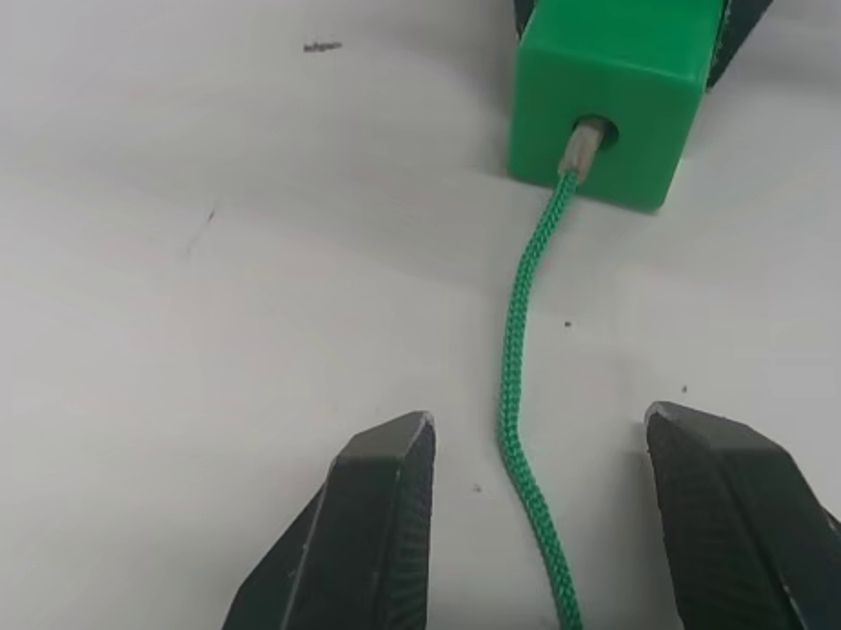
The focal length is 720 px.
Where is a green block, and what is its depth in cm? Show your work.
Location: (616, 46)
Edges: (518, 51), (702, 94)
Apparent size = sqrt((702 - 518)^2 + (94 - 51)^2) = 189 px
Real size ≈ 2.8 cm
Distance from the camera = focal length * real size / apparent size = 720 * 2.8 / 189 = 10.7 cm
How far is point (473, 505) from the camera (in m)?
0.10
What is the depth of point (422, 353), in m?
0.11
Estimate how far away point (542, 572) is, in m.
0.09
